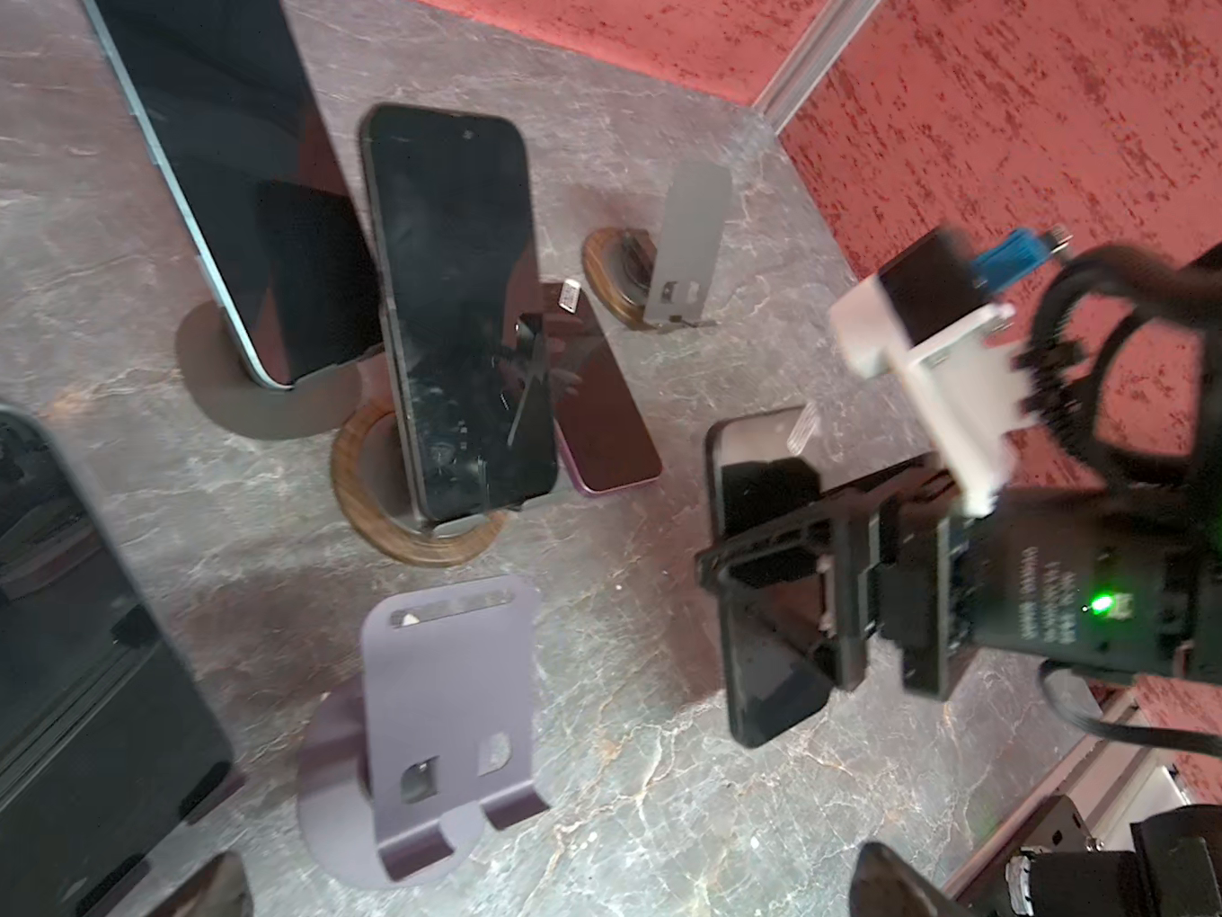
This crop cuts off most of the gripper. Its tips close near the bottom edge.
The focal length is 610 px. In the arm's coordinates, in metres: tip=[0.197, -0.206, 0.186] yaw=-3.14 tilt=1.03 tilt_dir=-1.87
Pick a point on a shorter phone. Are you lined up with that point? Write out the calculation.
Shorter phone: pixel (607, 447)
Spot straight below the gripper: (338, 890)
Error right in the picture: about 0.127 m
Error up in the picture: about 0.230 m
Picture right, in the arm's axes = (cos(yaw), sin(yaw)) = (cos(-3.14), sin(-3.14)) = (-1.000, -0.002)
Picture up, in the arm's axes = (-sin(yaw), cos(yaw)) = (0.002, -1.000)
Move = error right * picture right + error up * picture up = 0.127 * (-1.000, -0.002) + 0.230 * (0.002, -1.000) = (-0.127, -0.230) m
Goal = tip + move = (0.197, -0.206) + (-0.127, -0.230) = (0.070, -0.436) m
Length of the move = sqrt((-0.127)^2 + (-0.230)^2) = 0.263 m
Lined up (within 0.02 m)? 0.263 >= 0.02, so no
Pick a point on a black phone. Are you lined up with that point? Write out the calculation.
Black phone: pixel (446, 163)
Spot straight below the gripper: (338, 890)
Error right in the picture: about -0.019 m (measured in the arm's xy plane; from this camera angle, the point appears right of the landing spot)
Error up in the picture: about 0.228 m
Picture right, in the arm's axes = (cos(yaw), sin(yaw)) = (cos(-3.14), sin(-3.14)) = (-1.000, -0.002)
Picture up, in the arm's axes = (-sin(yaw), cos(yaw)) = (0.002, -1.000)
Move = error right * picture right + error up * picture up = -0.019 * (-1.000, -0.002) + 0.228 * (0.002, -1.000) = (0.019, -0.228) m
Goal = tip + move = (0.197, -0.206) + (0.019, -0.228) = (0.216, -0.434) m
Length of the move = sqrt(0.019^2 + (-0.228)^2) = 0.229 m
Lined up (within 0.02 m)? 0.229 >= 0.02, so no
